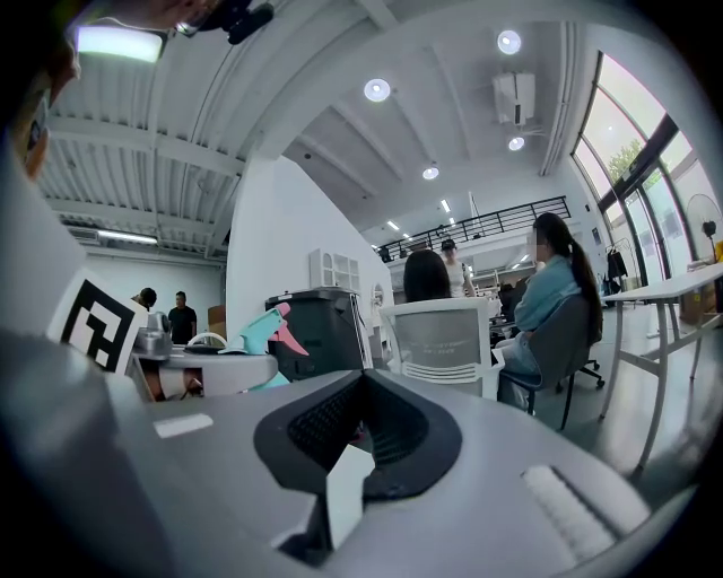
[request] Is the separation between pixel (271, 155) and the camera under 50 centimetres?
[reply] No.
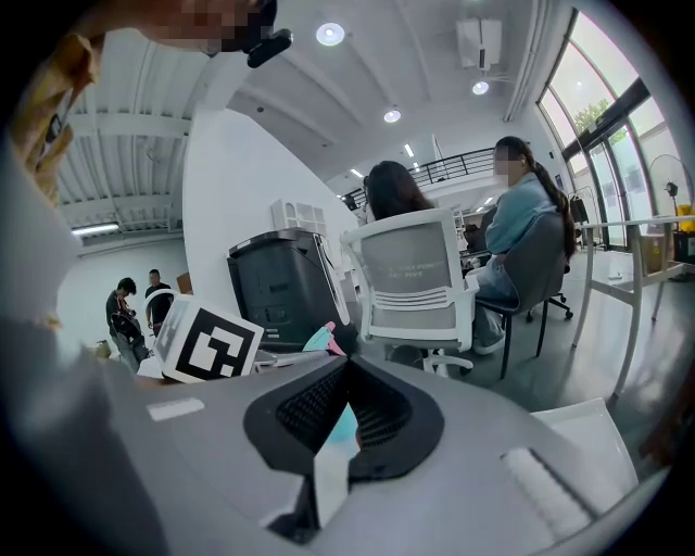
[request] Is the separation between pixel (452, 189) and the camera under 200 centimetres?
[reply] No.
